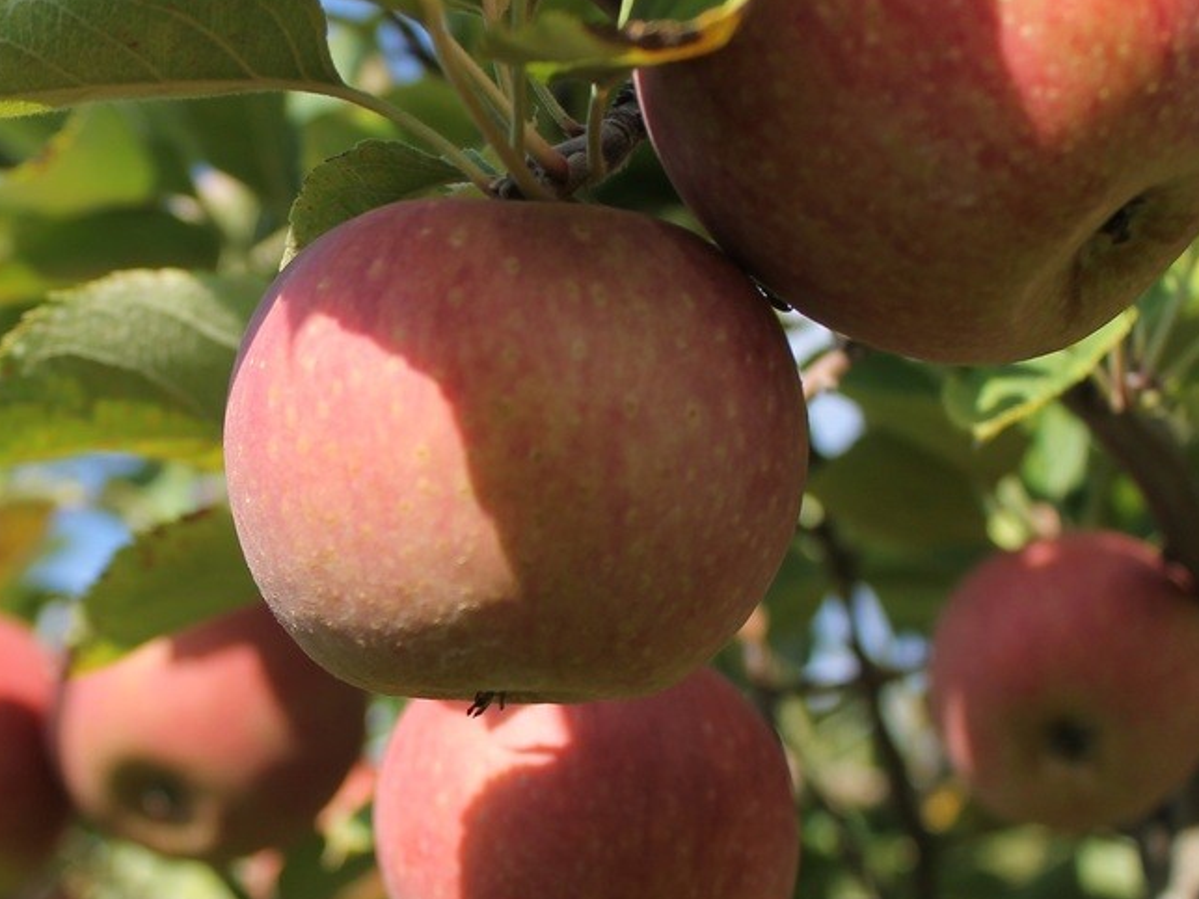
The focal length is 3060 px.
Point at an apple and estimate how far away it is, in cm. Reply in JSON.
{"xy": [511, 451], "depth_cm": 39.8}
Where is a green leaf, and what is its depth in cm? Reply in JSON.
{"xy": [121, 34], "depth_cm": 42.1}
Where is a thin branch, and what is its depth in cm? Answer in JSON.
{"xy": [1175, 507], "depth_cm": 59.5}
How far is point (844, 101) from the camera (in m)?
0.384
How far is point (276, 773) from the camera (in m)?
0.715
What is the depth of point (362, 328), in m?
0.405
